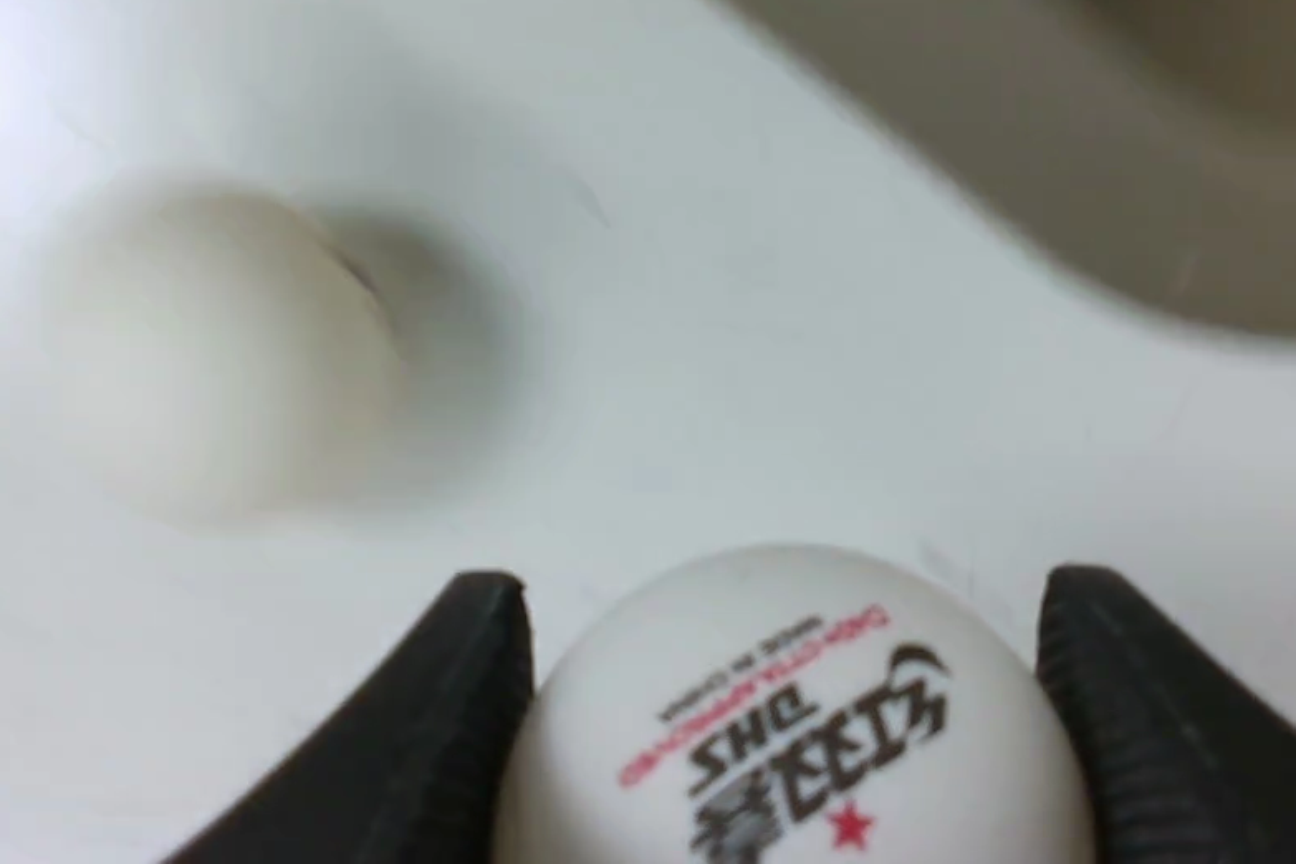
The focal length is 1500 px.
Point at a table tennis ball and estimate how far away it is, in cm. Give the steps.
Pixel: (790, 717)
Endpoints: (533, 705), (1048, 705)
Size in the image = 1048 − 533 = 515 px
Real size ≈ 3.4 cm
Distance from the camera = focal length × real size ÷ size in the image = 1500 × 3.4 ÷ 515 = 9.9 cm
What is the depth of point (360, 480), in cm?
19.2
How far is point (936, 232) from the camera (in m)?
0.19
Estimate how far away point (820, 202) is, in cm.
18.9
